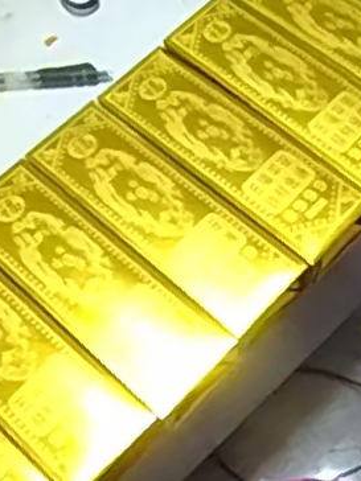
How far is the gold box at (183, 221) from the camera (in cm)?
54.4
